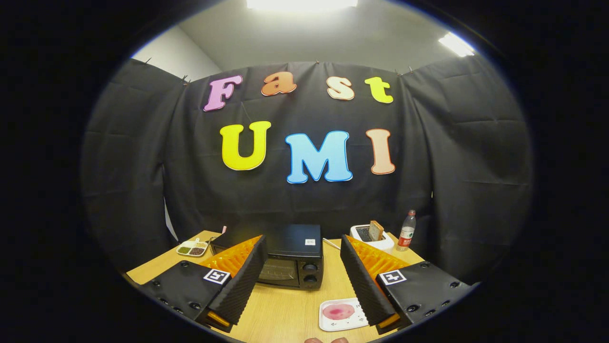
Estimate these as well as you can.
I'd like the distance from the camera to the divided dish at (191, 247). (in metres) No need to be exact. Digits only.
0.49
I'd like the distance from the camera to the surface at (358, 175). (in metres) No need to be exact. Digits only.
0.81
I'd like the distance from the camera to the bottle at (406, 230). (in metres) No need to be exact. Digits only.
0.50
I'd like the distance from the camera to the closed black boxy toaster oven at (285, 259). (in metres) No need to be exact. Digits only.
0.33
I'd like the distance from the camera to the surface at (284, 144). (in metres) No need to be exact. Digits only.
0.81
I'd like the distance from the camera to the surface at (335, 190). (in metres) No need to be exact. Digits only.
0.81
